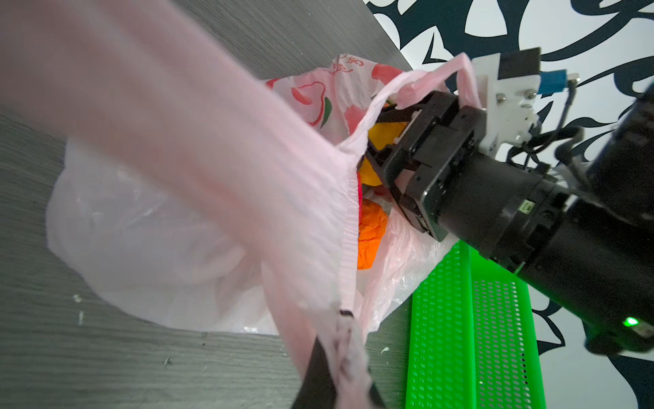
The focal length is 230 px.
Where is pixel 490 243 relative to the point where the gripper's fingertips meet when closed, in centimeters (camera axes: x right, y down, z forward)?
(8.5, -2.7, 2.9)

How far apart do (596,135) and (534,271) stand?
87.1cm

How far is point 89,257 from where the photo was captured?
0.135m

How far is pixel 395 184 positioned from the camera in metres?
0.147

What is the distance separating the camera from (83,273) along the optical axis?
0.137 m

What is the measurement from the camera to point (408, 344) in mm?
330

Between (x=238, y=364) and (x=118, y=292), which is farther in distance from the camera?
(x=238, y=364)

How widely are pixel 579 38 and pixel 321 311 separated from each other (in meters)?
0.728

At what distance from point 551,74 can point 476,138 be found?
6.3 centimetres

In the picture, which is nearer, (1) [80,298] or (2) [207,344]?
(1) [80,298]

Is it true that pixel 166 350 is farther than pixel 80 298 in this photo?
Yes

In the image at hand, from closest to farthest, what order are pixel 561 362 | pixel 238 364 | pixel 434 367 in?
pixel 238 364 → pixel 434 367 → pixel 561 362

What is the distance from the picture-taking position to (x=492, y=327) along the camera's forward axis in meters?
0.428

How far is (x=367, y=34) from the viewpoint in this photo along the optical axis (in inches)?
16.78

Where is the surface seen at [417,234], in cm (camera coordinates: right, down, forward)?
(6.7, 2.7, 18.0)

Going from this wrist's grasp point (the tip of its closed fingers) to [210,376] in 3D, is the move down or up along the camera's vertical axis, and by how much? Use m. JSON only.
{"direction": "down", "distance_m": 0.076}

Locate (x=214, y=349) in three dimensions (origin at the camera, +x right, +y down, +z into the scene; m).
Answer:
(-0.091, 0.110, 0.177)

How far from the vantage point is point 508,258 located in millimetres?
119

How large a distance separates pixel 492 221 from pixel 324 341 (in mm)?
106

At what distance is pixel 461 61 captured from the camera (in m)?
0.128

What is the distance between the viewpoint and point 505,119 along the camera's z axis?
5.90 inches

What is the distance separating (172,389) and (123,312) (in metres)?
0.060

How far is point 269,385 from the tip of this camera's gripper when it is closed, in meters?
0.153

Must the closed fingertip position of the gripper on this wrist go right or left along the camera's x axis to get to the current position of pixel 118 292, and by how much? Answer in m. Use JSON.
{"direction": "left", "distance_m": 0.133}

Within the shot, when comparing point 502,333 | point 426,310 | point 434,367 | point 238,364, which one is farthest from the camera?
point 502,333

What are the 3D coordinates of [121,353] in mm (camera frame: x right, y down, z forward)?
(-134, 93, 144)

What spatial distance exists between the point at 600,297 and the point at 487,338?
1.400 ft
